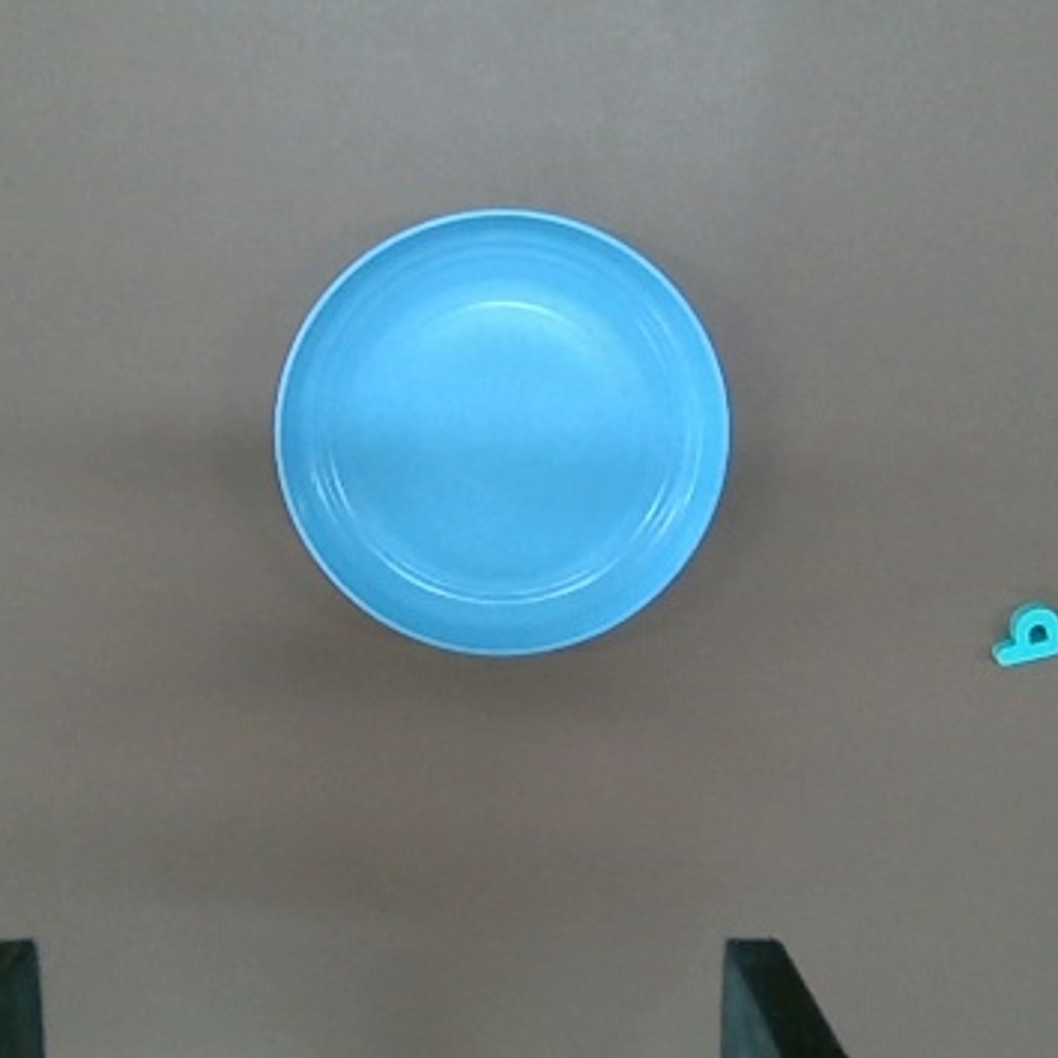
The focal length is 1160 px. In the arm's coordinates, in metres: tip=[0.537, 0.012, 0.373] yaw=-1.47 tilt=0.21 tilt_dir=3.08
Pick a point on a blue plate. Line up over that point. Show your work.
Blue plate: pixel (503, 396)
Going straight down, the gripper lands at: (462, 426)
Offset right in the image ~ 0.018 m
Offset up in the image ~ 0.013 m
Image right, in the arm's axes = (cos(yaw), sin(yaw)) = (cos(-1.47), sin(-1.47)) = (0.101, -0.995)
Image up, in the arm's axes = (-sin(yaw), cos(yaw)) = (0.995, 0.101)
Move = offset right * image right + offset up * image up = 0.018 * (0.101, -0.995) + 0.013 * (0.995, 0.101) = (0.015, -0.017) m
Target = tip + move = (0.537, 0.012) + (0.015, -0.017) = (0.552, -0.005) m
Length of the move = sqrt(0.015**2 + (-0.017)**2) = 0.023 m
Already lined up (within 0.02 m)? 0.023 >= 0.02, so no
